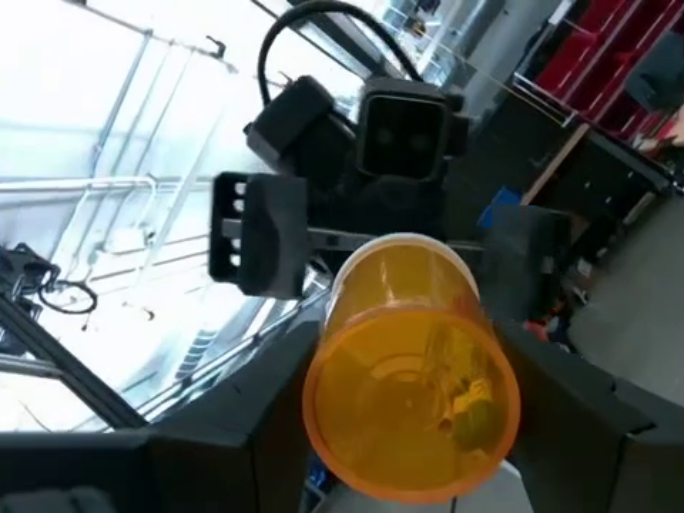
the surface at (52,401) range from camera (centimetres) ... 339.7
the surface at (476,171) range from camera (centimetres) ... 459.9
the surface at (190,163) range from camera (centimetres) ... 339.4
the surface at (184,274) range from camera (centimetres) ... 417.1
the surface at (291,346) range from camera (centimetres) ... 8.9
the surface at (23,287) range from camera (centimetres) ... 251.2
